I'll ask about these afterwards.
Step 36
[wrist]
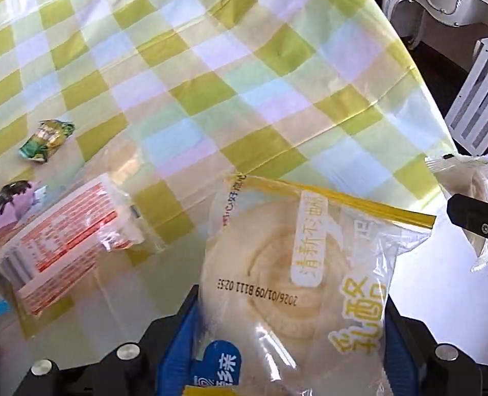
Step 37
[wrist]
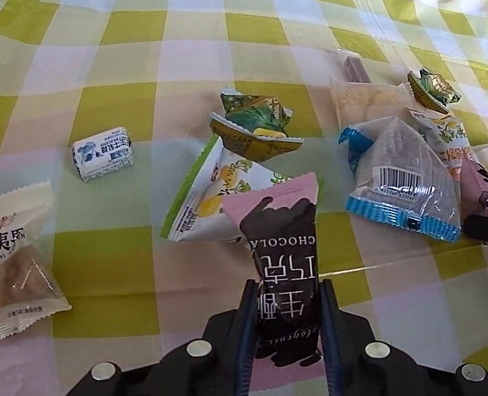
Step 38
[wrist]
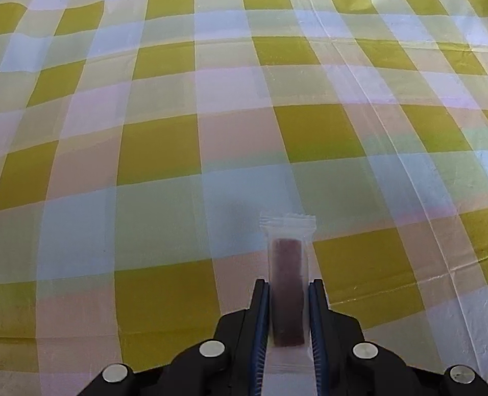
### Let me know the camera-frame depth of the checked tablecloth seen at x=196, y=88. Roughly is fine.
10 inches

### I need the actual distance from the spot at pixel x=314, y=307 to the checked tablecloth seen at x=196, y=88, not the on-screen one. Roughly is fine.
8 inches

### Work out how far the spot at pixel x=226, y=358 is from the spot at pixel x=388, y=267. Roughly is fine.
5 inches

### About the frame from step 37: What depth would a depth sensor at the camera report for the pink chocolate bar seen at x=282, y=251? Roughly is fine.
4 inches

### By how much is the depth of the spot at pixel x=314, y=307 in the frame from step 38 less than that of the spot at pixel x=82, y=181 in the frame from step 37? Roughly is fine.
3 inches

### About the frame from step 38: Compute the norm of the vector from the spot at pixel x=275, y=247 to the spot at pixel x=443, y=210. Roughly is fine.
5 inches

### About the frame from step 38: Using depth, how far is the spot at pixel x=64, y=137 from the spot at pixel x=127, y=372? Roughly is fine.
8 inches

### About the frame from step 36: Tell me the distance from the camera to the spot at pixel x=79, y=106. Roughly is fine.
13 inches

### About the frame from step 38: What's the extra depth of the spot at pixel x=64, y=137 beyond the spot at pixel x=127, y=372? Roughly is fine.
6 inches

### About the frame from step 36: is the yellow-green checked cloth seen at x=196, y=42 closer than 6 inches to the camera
Nope

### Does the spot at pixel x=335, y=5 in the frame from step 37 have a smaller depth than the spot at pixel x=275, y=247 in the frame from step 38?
Nope

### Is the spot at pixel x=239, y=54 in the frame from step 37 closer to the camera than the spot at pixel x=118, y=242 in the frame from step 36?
Nope

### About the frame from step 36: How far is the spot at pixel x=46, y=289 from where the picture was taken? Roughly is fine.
7 inches

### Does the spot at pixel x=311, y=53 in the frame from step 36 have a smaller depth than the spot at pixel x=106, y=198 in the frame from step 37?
Nope

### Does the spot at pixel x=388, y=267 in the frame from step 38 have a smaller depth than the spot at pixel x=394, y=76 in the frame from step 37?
Yep

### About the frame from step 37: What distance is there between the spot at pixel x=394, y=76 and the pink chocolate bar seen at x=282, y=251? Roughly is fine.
10 inches

